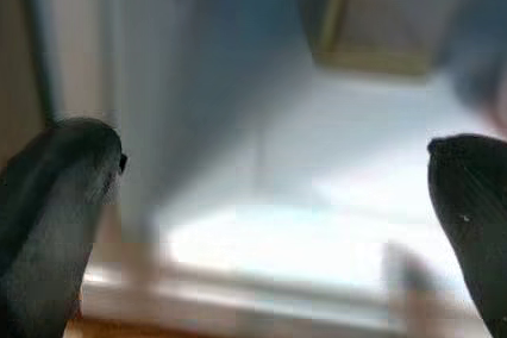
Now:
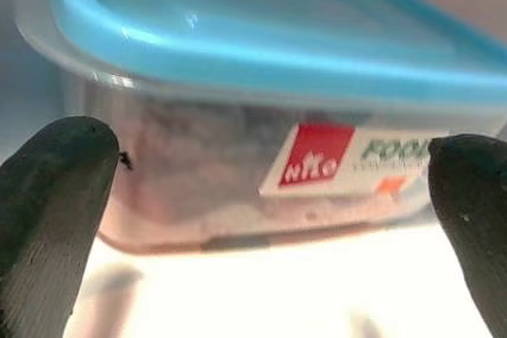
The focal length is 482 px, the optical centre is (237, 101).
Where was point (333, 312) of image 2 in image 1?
out of view
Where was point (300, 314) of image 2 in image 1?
out of view
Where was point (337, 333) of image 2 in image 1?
out of view
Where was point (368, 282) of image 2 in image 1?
out of view
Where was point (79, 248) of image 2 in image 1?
on the gripper
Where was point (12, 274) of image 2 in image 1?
on the gripper
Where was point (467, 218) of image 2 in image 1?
on the gripper
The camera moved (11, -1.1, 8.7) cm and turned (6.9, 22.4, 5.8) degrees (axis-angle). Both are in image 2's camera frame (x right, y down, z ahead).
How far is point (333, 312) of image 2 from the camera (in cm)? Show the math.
Same point in image 1: out of view, so can't triangulate
Depth ≈ 15.6 cm
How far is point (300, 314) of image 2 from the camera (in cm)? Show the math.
Same point in image 1: out of view, so can't triangulate
Depth ≈ 15.1 cm
